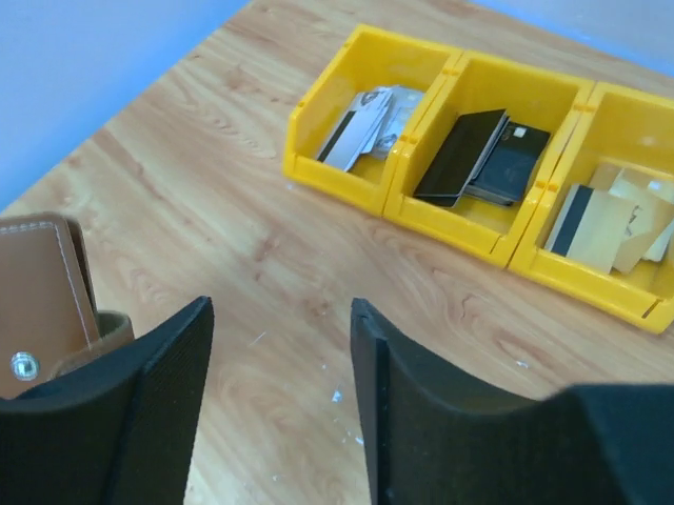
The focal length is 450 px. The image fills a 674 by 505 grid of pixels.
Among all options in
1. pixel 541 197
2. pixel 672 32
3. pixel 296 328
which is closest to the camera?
pixel 541 197

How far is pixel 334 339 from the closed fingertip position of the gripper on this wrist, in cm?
28.3

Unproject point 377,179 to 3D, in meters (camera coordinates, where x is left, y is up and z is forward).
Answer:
(-0.042, 0.078, 0.487)

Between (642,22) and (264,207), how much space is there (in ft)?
1.422

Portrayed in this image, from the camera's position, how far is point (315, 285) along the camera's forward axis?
0.450m

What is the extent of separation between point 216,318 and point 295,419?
127 mm

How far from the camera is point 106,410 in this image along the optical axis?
0.211 ft

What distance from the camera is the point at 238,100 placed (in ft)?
1.886

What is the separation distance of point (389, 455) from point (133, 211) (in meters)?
0.512

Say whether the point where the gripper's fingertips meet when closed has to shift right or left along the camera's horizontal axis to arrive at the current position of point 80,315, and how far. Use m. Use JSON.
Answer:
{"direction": "left", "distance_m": 0.069}

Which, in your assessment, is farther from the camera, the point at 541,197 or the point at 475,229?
the point at 475,229

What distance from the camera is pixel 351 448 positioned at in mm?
382

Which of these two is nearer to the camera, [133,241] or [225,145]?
[133,241]

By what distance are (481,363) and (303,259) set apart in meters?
0.192

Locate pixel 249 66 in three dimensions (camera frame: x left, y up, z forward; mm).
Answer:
(119, 250, 599)

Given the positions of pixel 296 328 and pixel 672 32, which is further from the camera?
pixel 672 32

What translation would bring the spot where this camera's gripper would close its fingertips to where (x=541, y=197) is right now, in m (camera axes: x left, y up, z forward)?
(-0.180, 0.063, 0.224)

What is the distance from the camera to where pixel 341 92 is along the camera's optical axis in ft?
1.647

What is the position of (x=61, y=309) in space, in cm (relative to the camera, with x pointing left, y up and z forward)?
(9.2, -1.9, 14.4)

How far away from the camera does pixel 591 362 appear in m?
0.388

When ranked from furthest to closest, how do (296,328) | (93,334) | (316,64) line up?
(316,64)
(296,328)
(93,334)

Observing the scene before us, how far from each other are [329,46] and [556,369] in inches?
18.15

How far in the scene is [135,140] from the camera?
1.872 feet

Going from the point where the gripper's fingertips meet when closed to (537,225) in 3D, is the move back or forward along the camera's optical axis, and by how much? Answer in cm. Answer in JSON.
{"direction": "forward", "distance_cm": 22.7}

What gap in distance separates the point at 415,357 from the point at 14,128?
632mm

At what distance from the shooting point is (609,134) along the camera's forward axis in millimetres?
435

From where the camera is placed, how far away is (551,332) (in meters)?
0.402
